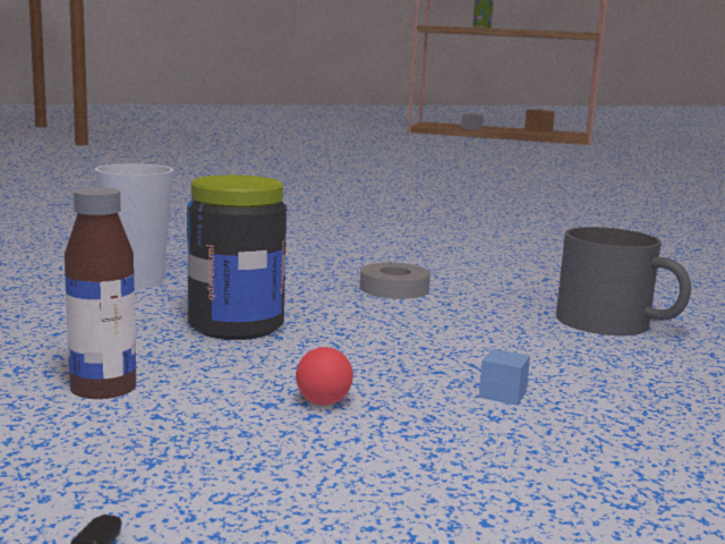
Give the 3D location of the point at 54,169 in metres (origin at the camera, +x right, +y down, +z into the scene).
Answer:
(-0.550, -0.183, 1.530)

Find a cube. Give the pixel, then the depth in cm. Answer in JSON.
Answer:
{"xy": [504, 376], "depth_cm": 60.7}

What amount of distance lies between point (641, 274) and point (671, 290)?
0.191 metres

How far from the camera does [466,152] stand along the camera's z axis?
81.64 inches

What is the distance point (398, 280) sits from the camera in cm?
84.5

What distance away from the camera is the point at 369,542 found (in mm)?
433

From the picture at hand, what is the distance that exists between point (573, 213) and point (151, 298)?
2.511 ft

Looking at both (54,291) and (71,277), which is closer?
(71,277)

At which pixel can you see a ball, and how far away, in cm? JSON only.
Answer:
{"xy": [324, 375], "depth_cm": 57.2}

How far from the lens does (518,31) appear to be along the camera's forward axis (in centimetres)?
234.0

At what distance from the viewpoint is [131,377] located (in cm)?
59.8

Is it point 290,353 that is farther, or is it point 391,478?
point 290,353

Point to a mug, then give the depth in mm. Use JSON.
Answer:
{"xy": [614, 281], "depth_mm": 757}

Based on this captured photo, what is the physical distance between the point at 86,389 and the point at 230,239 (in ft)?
0.549

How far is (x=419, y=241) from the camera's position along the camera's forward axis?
1102mm

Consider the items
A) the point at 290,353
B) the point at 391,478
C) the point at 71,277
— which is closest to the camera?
the point at 391,478

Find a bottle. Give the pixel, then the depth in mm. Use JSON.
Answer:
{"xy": [100, 298], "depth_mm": 567}

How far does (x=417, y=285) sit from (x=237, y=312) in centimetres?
22.0

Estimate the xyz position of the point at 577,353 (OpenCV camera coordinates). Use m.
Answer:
(0.181, 0.068, 0.721)

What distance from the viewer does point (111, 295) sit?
569mm

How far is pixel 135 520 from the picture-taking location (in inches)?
17.39
